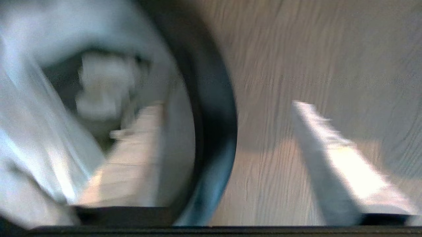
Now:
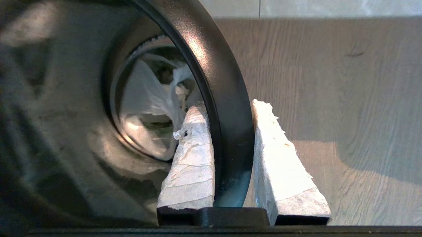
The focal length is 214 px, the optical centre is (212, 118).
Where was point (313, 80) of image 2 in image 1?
[358, 49]
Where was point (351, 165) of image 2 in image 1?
[397, 170]
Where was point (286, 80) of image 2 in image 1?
[316, 50]
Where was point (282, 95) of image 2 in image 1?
[308, 74]
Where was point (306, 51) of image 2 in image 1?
[352, 0]
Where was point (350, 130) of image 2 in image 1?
[402, 124]
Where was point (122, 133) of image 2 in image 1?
out of view
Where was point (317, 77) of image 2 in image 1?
[364, 44]
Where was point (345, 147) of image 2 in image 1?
[391, 148]
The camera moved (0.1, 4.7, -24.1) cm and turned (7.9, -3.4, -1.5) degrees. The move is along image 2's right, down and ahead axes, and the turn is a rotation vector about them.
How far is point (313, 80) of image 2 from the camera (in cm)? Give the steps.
In image 1: (358, 49)
Lens distortion: small
Corrected for the turn = (358, 49) rotated by (-7.9, 3.4, 1.5) degrees = (373, 82)
Parallax in x = 373 - 313 = 60 px
Pixels from centre = 373 - 212 = 161 px
Depth = (focal length * move right - pixels from centre * move ahead) / parallax = (214 * 0.1 - 161 * (-24.1)) / 60 = (21.4 - (-3880.1)) / 60 = 3901.5 / 60 = 65.0 cm
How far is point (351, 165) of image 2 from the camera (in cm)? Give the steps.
In image 1: (397, 170)
Lens distortion: small
Corrected for the turn = (397, 170) rotated by (-7.9, 3.4, 1.5) degrees = (428, 212)
Parallax in x = 428 - 351 = 77 px
Pixels from centre = 428 - 212 = 216 px
Depth = (focal length * move right - pixels from centre * move ahead) / parallax = (214 * 0.1 - 216 * (-24.1)) / 77 = (21.4 - (-5205.6)) / 77 = 5227 / 77 = 67.9 cm
